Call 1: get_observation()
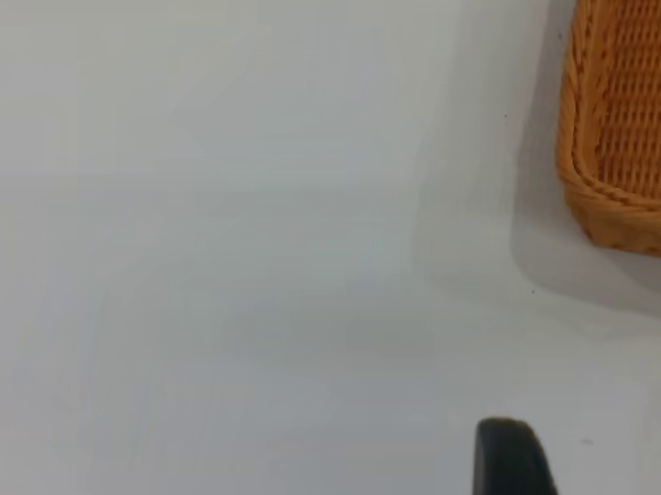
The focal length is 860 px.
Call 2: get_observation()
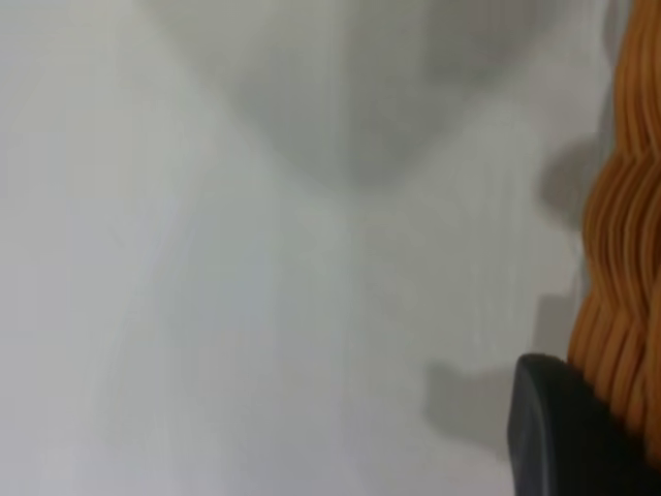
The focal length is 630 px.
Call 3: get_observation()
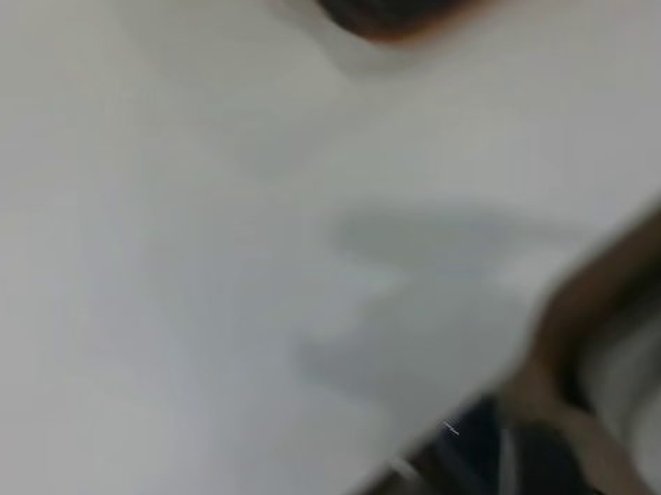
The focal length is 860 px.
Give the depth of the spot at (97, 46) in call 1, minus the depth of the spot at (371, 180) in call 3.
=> 12.2cm.
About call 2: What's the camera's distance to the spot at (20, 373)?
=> 30.6cm.
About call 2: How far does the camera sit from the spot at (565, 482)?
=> 8.4cm.
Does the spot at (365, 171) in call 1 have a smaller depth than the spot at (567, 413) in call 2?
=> No.
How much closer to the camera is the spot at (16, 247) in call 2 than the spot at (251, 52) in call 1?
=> 30.9cm.
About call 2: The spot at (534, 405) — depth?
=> 10.9cm.
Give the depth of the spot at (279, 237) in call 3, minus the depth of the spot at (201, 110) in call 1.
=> -8.6cm.
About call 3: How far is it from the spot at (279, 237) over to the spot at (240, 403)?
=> 10.2cm.
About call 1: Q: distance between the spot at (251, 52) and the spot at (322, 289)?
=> 18.9cm.
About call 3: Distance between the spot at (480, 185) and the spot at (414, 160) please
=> 4.0cm.
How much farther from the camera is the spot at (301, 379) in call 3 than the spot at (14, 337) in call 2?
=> 20.0cm.
